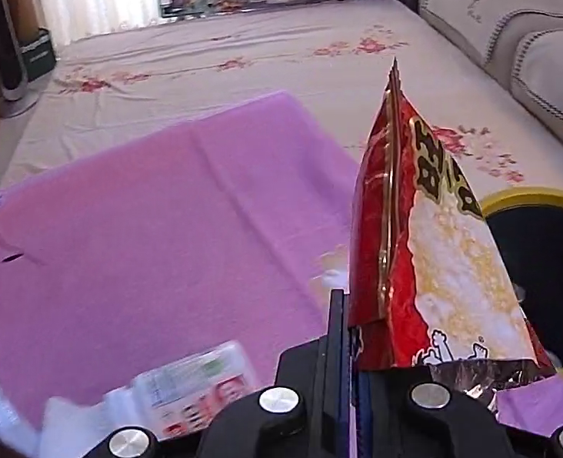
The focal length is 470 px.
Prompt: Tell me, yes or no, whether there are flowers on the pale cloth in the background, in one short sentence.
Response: Yes, the pale cloth has red flowers on it.

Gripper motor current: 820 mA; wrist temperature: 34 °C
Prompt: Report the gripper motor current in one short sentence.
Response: The gripper motor current is 820 mA.

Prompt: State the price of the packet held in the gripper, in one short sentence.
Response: I can't tell the packet's price from the photo.

Prompt: Tell me which of the point at 97,66 and the pink tablecloth located at 117,223 sits nearer to the lens.
Response: pink tablecloth located at 117,223

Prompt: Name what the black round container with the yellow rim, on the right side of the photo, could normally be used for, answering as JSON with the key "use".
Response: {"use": "holding things"}

